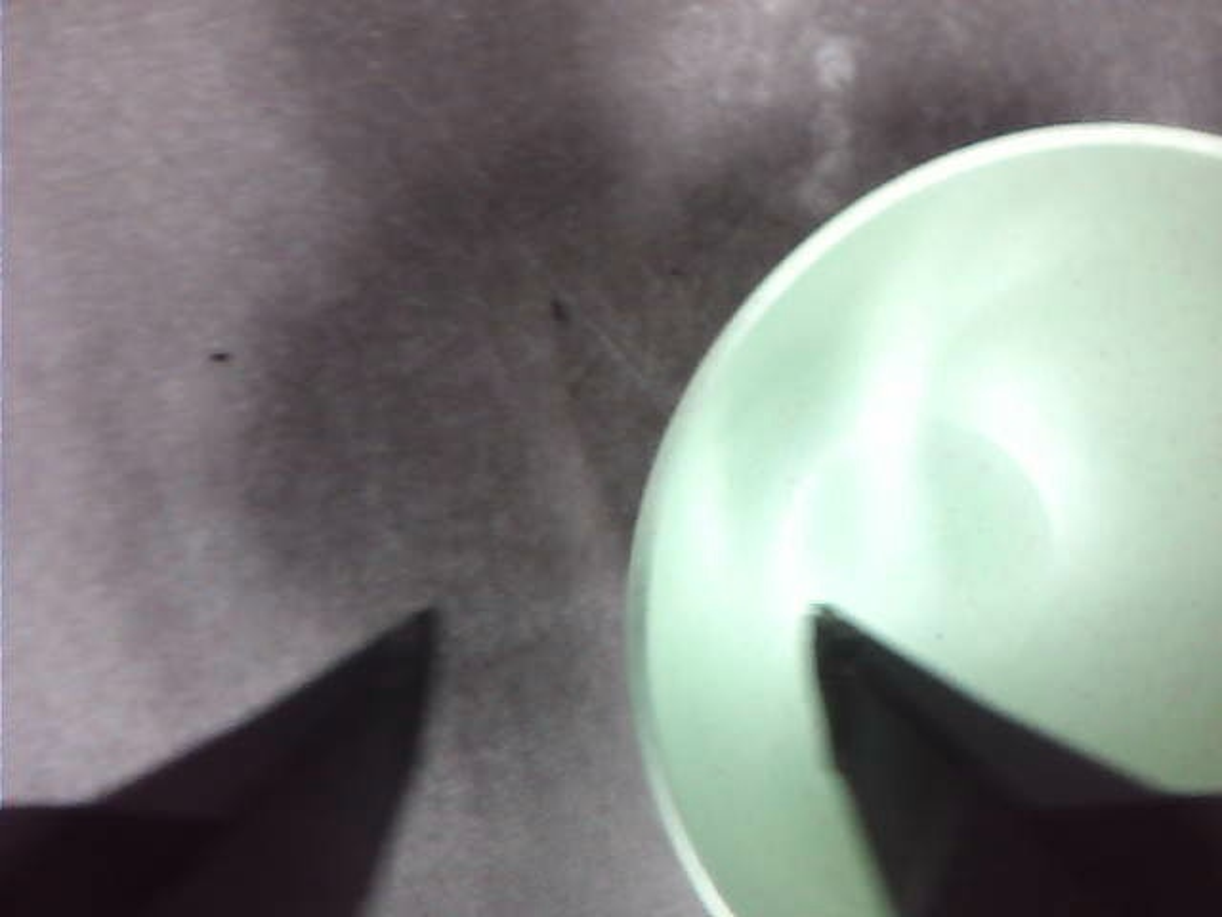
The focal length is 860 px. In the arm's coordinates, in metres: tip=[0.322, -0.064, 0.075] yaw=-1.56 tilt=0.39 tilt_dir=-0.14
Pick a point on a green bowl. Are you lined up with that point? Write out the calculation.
Green bowl: pixel (957, 480)
Where the gripper would land: (625, 635)
Offset right in the picture ≈ 0.080 m
Offset up in the picture ≈ 0.024 m
Picture right, in the arm's axes = (cos(yaw), sin(yaw)) = (cos(-1.56), sin(-1.56)) = (0.011, -1.000)
Picture up, in the arm's axes = (-sin(yaw), cos(yaw)) = (1.000, 0.011)
Move = offset right × picture right + offset up × picture up = 0.080 × (0.011, -1.000) + 0.024 × (1.000, 0.011) = (0.025, -0.080) m
New position = tip + move = (0.322, -0.064) + (0.025, -0.080) = (0.347, -0.144) m
Length of the move = √(0.025² + (-0.080)²) = 0.084 m
Lined up (within 0.02 m)? 0.084 ≥ 0.02, so no
